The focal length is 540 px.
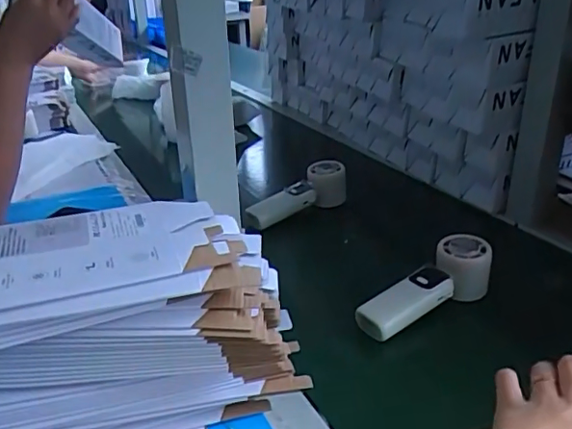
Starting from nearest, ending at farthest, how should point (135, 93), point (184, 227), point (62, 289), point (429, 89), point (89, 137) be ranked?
point (62, 289) → point (184, 227) → point (429, 89) → point (89, 137) → point (135, 93)

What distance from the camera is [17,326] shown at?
0.340 meters

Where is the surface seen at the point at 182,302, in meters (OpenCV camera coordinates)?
(-0.073, 0.062, 0.383)

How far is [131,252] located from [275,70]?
3.701 ft

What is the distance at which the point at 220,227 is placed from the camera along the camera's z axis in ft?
1.418

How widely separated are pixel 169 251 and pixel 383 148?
2.179 feet

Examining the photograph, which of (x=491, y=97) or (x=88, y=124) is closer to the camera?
(x=491, y=97)

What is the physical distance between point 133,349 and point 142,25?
2.613 metres

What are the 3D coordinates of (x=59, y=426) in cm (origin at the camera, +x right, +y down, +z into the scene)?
(-16.2, 15.2, 38.6)

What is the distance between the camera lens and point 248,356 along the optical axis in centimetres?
37.9

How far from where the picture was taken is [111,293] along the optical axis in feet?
1.156

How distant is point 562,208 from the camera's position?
69.3 cm

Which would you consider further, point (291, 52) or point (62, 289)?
point (291, 52)

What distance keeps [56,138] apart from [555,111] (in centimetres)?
94.0

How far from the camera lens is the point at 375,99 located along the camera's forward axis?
97.1 cm

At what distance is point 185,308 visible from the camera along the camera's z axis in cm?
38.3

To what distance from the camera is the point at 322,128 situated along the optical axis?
1.196 metres

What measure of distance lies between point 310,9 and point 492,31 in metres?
0.532

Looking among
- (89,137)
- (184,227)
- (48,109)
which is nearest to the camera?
(184,227)

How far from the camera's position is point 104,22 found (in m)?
0.923

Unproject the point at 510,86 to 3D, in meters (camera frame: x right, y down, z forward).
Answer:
(0.285, -0.163, 0.685)

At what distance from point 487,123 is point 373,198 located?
0.201 metres
